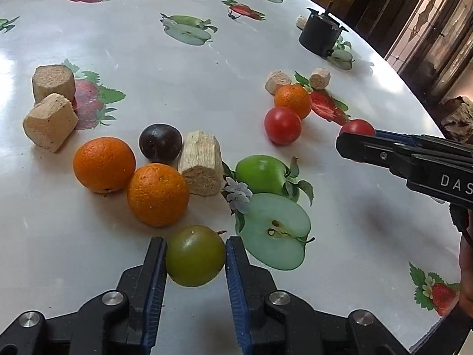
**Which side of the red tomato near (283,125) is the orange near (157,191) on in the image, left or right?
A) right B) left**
B) left

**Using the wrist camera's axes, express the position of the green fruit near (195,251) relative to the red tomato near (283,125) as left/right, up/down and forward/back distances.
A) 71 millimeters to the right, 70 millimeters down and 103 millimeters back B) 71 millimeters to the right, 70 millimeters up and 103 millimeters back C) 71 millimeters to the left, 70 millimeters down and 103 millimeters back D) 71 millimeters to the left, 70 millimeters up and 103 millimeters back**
C) 71 millimeters to the left, 70 millimeters down and 103 millimeters back

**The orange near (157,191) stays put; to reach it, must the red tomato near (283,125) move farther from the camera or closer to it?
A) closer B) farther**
A) closer

